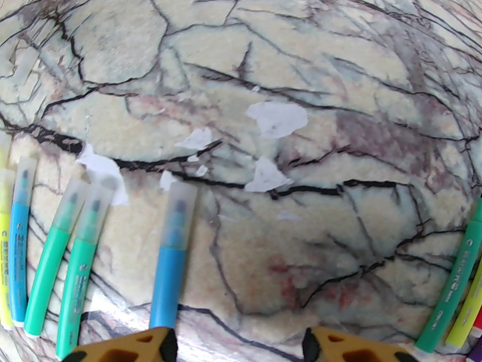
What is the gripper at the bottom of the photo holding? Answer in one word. Nothing
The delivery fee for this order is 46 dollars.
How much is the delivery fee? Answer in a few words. 46 dollars
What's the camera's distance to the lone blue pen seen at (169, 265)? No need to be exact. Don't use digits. fourteen centimetres
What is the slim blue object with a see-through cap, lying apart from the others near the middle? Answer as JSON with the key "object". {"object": "marker pen"}
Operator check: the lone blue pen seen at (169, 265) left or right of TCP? left
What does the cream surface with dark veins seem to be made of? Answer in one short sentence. It seems to be made of marble or a marble-look material.
